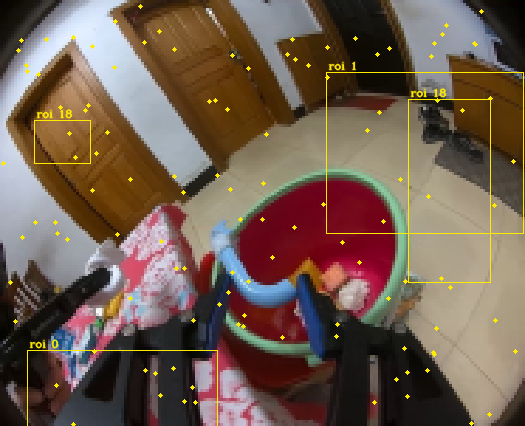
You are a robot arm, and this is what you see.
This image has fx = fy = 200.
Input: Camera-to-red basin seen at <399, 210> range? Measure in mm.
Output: 166
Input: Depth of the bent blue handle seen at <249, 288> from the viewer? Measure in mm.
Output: 113
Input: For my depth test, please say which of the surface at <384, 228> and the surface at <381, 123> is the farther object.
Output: surface at <381, 123>
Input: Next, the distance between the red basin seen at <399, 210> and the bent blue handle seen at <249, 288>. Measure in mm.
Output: 161
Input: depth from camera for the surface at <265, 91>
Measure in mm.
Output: 1731
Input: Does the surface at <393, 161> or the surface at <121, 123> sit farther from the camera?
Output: surface at <121, 123>
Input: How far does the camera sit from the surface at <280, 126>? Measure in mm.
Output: 1979
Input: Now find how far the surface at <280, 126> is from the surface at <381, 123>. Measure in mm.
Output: 1096
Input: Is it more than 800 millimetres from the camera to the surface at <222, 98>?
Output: yes
